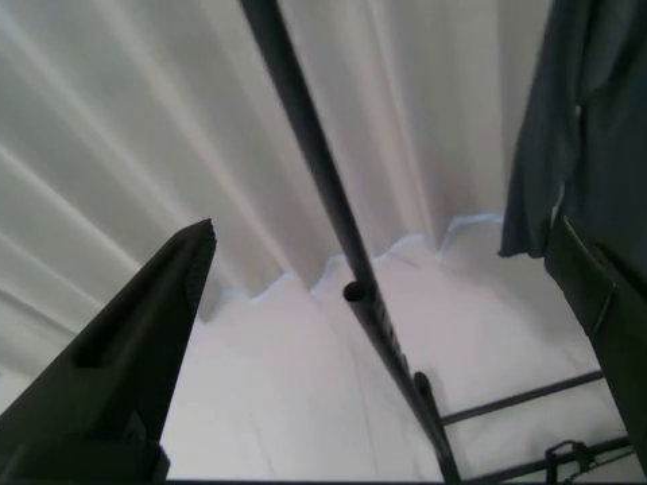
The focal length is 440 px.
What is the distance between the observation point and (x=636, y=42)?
0.439m

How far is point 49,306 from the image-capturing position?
128.0 centimetres

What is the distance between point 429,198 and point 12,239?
3.406ft

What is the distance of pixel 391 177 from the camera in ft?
3.962

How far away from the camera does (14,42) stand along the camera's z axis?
78.8 centimetres

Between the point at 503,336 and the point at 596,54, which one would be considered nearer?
the point at 596,54

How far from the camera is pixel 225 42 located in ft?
2.866

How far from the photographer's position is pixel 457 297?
1225 millimetres

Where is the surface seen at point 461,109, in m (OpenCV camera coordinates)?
(0.343, -0.328, 1.059)

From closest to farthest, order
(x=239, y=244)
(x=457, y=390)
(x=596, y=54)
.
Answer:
(x=596, y=54), (x=457, y=390), (x=239, y=244)

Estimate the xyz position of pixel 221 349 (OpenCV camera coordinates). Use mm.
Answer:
(-312, 332, 1367)

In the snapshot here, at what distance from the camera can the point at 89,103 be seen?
0.886 meters

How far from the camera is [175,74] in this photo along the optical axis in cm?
88.6

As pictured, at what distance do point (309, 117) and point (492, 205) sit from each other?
47.57 inches

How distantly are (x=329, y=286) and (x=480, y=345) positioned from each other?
48.9 centimetres

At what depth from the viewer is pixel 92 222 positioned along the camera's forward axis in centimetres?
107.7

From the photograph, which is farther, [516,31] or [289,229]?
[289,229]

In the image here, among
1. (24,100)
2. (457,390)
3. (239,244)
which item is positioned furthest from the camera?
(239,244)

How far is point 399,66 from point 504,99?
0.300m

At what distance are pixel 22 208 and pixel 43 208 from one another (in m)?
0.041

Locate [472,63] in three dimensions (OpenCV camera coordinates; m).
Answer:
(0.338, -0.404, 0.966)

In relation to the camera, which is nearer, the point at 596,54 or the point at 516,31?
the point at 596,54

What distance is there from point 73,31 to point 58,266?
0.613 metres
